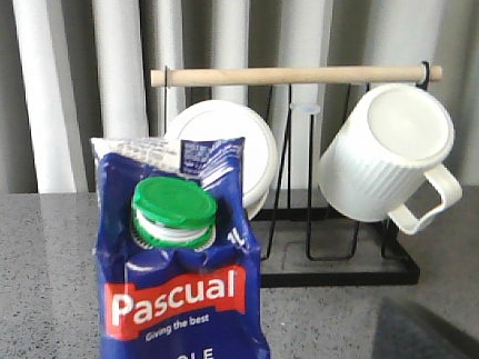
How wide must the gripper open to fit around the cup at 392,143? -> 10.0 cm
